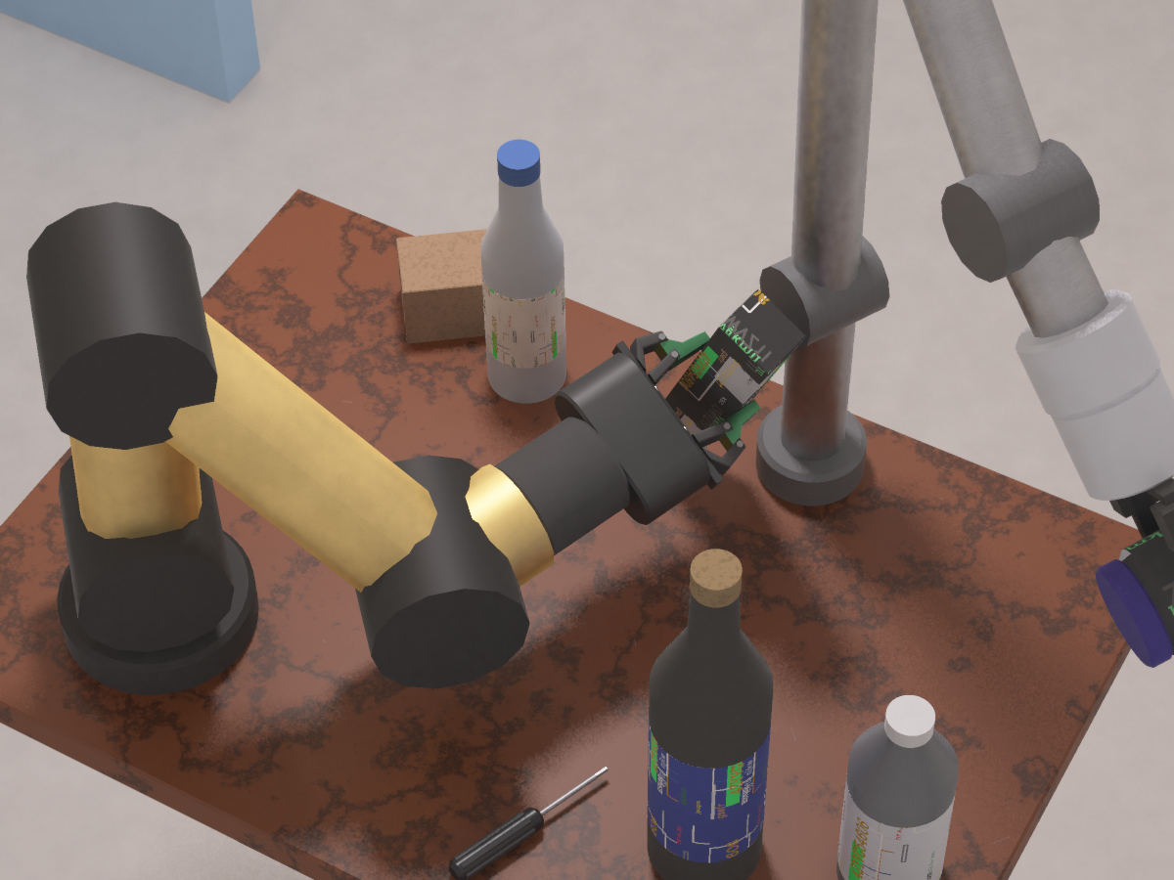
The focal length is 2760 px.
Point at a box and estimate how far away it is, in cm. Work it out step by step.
Location: (735, 364)
Edge pixels: (705, 345), (758, 391)
Size in the image = sqrt((758 - 705)**2 + (391 - 345)**2) = 70 px
Real size ~ 4.7 cm
Distance = focal length * real size / size in the image = 2760 * 4.7 / 70 = 185.3 cm
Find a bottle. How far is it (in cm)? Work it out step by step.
Location: (523, 284)
Edge pixels: (482, 273), (563, 269)
Size in the image = sqrt((563 - 482)**2 + (273 - 269)**2) = 81 px
Real size ~ 5.8 cm
Distance = focal length * real size / size in the image = 2760 * 5.8 / 81 = 197.6 cm
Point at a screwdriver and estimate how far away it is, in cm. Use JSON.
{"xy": [507, 836], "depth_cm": 181.7}
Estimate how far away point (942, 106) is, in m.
1.563
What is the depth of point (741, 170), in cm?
356.0
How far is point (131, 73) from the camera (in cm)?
368.9
